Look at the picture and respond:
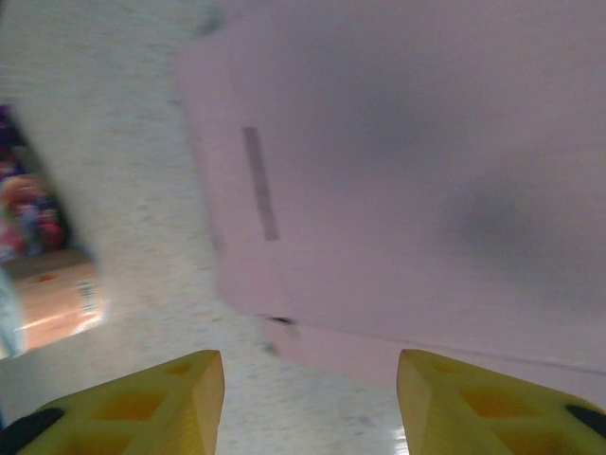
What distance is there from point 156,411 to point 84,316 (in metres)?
0.279

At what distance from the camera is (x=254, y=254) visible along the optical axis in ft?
0.647

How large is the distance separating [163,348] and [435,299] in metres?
0.207

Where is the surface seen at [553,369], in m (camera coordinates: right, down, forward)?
(0.083, 0.046, 0.123)

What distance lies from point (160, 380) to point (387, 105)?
0.120 metres

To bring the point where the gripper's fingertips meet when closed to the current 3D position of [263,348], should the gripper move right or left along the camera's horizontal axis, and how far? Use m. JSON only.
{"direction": "left", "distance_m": 0.024}

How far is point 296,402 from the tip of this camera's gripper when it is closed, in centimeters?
11.8

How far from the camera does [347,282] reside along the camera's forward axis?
0.165m

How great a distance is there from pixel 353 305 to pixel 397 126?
0.078m

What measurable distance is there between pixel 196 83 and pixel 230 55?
30mm

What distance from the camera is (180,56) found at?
206 millimetres

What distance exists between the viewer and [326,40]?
6.01 inches

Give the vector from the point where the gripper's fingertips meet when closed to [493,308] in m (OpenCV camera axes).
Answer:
(0.066, -0.007, 0.038)

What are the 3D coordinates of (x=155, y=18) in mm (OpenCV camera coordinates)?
(-87, -124, 214)

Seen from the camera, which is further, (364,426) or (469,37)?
(364,426)

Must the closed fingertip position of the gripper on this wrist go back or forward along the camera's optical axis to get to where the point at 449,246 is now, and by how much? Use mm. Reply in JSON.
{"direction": "forward", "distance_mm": 44}

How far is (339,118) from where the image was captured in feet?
0.508

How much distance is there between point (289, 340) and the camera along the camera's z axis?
0.630 ft

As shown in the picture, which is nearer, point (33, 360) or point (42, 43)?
point (42, 43)

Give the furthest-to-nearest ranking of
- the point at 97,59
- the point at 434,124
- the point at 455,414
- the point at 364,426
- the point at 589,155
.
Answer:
the point at 97,59, the point at 364,426, the point at 434,124, the point at 589,155, the point at 455,414

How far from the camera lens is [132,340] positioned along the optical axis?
0.296m

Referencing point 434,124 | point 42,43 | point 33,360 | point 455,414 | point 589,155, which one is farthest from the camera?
point 33,360

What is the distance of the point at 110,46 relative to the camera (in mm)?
247

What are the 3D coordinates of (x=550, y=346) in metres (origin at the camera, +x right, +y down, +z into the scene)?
(0.082, 0.038, 0.122)

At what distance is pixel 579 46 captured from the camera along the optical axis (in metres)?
0.106

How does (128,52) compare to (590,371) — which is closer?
(590,371)

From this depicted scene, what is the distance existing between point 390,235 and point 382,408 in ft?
0.259
